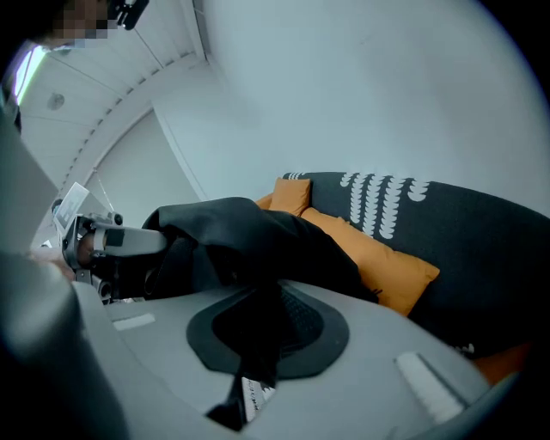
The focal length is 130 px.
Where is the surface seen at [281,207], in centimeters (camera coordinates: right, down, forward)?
(5.3, -8.1, 82.0)

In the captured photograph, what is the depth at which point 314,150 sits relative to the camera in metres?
0.59

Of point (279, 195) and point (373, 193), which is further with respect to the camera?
point (279, 195)

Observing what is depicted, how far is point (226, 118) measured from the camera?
1269 millimetres

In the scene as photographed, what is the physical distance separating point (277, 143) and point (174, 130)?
1510 millimetres

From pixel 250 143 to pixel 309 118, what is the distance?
1.02 meters

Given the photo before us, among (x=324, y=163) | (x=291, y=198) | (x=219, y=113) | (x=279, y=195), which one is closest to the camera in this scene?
(x=324, y=163)

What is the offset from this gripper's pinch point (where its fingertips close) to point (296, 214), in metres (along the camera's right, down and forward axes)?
(0.136, -0.086, 0.614)

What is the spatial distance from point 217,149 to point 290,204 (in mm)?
1356

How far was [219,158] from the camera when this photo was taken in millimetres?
1519

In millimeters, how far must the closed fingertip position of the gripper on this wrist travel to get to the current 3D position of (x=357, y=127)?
483

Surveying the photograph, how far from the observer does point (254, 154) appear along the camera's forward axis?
1.38 meters

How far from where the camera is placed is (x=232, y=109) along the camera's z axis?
3.787ft

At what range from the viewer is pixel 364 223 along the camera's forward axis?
0.37 meters

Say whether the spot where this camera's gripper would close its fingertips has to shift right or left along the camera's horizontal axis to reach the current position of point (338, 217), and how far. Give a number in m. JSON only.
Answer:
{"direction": "right", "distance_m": 0.259}

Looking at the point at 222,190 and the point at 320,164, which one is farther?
the point at 222,190

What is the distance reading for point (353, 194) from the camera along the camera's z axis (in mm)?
404

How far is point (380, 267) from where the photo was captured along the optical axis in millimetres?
260

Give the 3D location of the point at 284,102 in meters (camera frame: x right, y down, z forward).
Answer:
(0.059, -0.634, 0.559)

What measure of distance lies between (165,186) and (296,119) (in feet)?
6.67

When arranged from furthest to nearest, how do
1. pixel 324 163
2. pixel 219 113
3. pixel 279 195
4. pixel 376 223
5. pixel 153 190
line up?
pixel 153 190, pixel 219 113, pixel 279 195, pixel 324 163, pixel 376 223

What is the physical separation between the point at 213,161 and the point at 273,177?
842mm

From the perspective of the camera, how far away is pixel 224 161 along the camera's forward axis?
5.075 ft

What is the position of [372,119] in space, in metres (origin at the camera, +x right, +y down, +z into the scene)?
(0.276, -0.278, 0.254)

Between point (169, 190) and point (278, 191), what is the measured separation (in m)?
1.75

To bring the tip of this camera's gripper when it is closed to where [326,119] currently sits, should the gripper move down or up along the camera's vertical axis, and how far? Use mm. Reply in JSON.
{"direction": "up", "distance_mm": 441}
